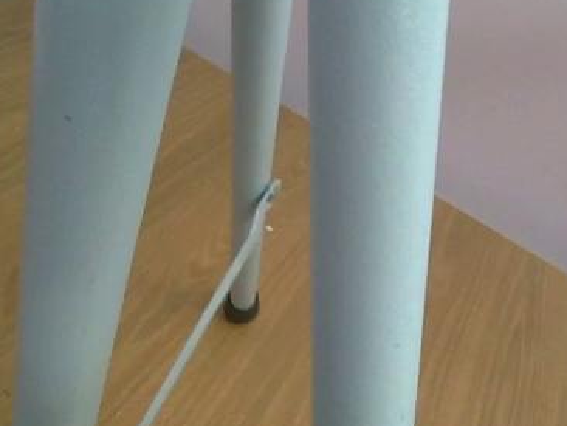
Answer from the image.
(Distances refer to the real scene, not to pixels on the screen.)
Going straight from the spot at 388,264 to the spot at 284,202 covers 0.387 metres.
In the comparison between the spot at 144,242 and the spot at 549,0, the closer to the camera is the spot at 144,242.
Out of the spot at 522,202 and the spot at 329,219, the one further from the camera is the spot at 522,202.
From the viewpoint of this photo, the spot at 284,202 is 0.450 metres away.
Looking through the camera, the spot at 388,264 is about 0.064 metres away.
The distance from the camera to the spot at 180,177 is 0.432 metres.
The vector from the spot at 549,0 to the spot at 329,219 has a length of 0.495 metres.
